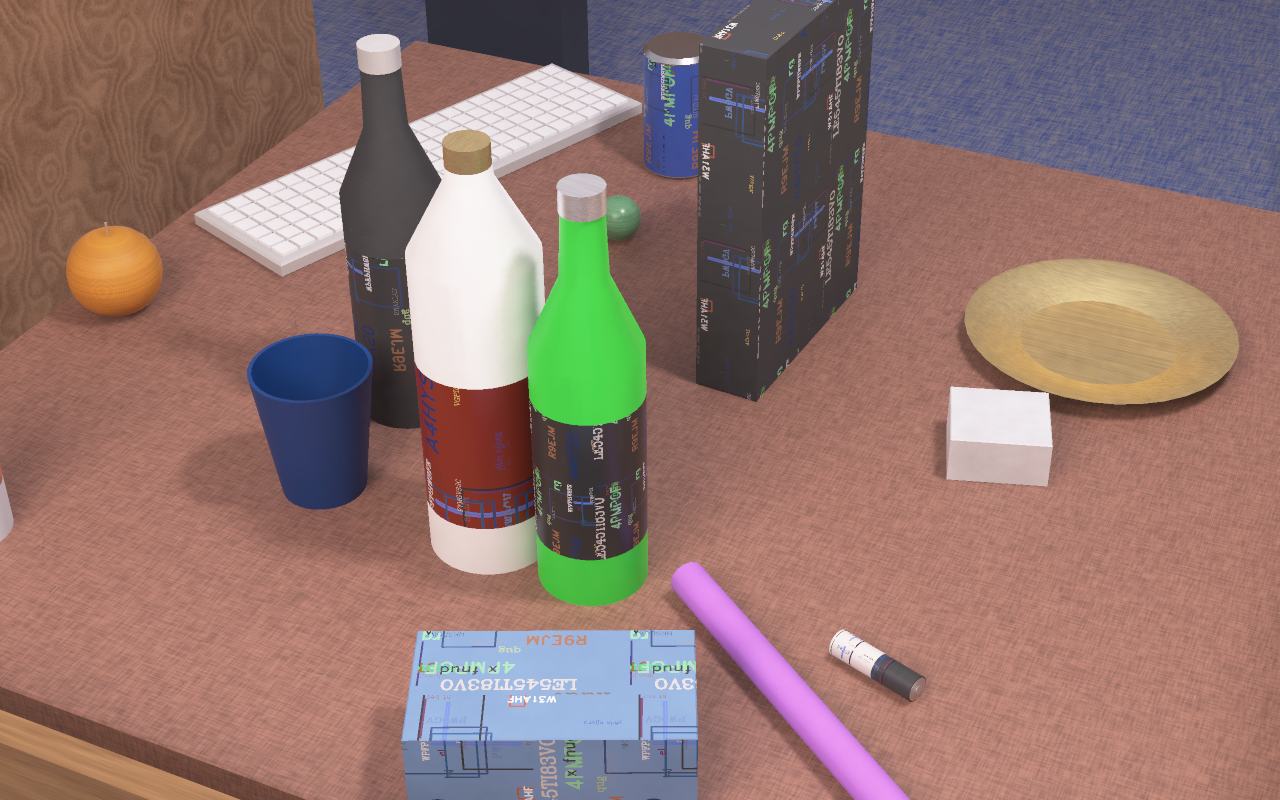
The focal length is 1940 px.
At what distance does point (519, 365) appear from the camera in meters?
1.252

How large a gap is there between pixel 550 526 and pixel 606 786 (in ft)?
0.681

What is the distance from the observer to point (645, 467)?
1279 millimetres

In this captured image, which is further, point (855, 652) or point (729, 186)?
point (729, 186)

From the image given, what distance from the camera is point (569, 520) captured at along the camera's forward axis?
1271 mm

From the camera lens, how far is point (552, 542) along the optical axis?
1291mm

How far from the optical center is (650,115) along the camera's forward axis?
1.774 meters

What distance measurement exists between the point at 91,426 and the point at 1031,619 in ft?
2.360

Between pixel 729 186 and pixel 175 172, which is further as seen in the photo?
pixel 175 172

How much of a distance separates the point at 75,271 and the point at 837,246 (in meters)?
0.619

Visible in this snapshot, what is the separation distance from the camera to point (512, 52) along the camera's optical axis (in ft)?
11.401

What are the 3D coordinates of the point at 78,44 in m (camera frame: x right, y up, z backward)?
(-0.514, 0.326, -1.778)

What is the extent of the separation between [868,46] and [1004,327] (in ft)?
0.835

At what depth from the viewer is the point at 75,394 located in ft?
4.997

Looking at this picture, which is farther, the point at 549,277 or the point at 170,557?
the point at 549,277

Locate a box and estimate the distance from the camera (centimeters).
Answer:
[778, 183], 142.1 centimeters

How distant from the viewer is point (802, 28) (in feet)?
4.530

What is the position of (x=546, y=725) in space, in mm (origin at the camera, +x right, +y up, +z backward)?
(-54, -189, -1127)
